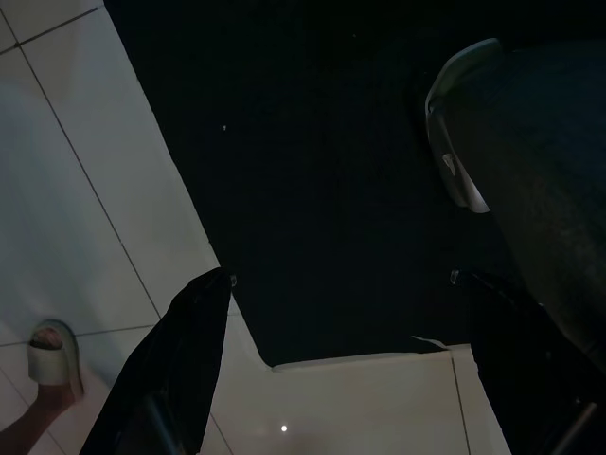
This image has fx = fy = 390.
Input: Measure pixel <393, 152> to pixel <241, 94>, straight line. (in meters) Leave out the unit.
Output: 0.246
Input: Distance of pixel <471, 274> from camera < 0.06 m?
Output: no
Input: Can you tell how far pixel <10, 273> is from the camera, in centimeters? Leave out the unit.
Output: 86.8
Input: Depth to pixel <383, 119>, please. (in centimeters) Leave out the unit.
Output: 56.0
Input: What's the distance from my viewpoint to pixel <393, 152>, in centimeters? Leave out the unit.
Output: 57.3
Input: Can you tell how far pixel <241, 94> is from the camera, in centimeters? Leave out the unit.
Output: 58.4
